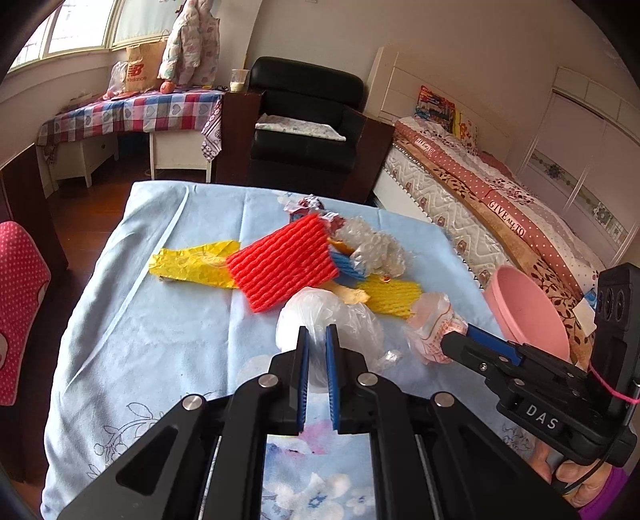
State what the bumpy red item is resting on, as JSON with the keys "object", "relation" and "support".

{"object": "bumpy red item", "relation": "on", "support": "table with a light blue cloth"}

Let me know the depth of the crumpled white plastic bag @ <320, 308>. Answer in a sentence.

It's about 4.9 in away.

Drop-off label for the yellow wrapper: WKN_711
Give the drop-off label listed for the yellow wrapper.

The drop-off label for the yellow wrapper is WKN_711.

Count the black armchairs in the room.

One black armchair.

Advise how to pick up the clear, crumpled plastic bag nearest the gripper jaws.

Pinch a loose fold of the thin plastic gently and lift it slowly so it doesn't tear or slip.

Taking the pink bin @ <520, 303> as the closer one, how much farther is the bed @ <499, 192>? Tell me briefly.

Roughly 13.0 in.

